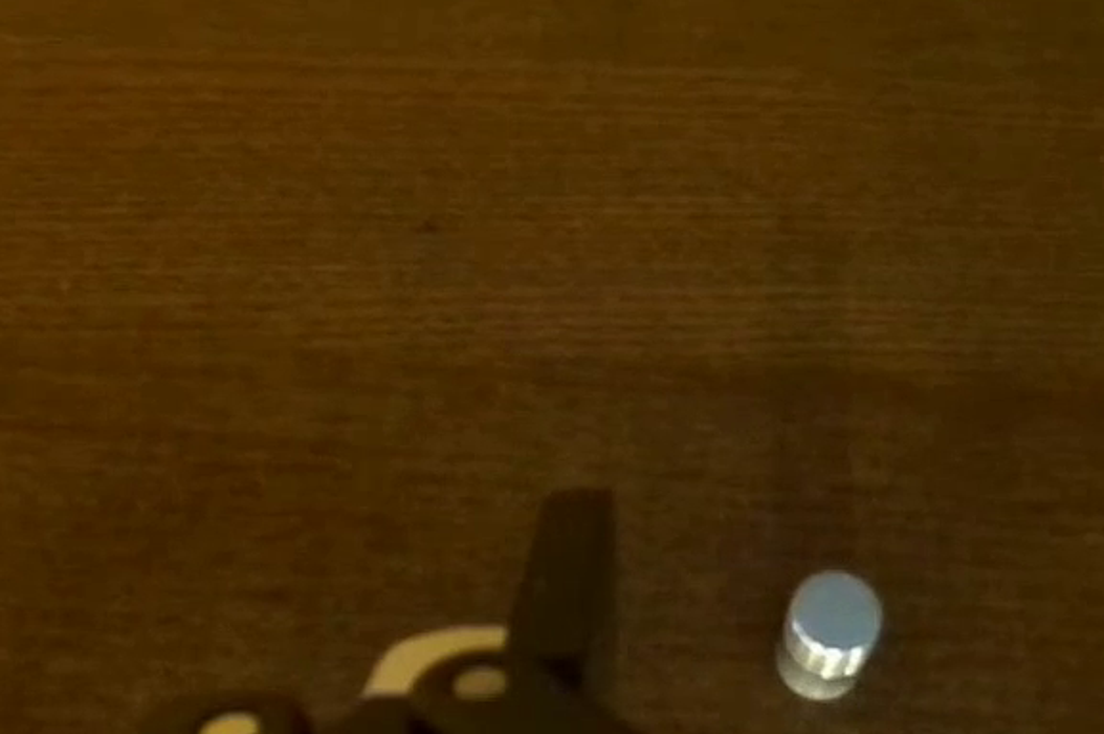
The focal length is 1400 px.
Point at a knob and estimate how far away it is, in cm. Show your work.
Location: (833, 624)
Endpoints: (807, 700), (850, 571)
Size in the image = √((850 − 807)² + (700 − 571)²) = 136 px
Actual size ≈ 1.9 cm
Distance = focal length × actual size ÷ size in the image = 1400 × 1.9 ÷ 136 = 19.6 cm
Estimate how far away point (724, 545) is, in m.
0.20
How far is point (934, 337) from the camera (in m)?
0.22
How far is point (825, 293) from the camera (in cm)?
22.6
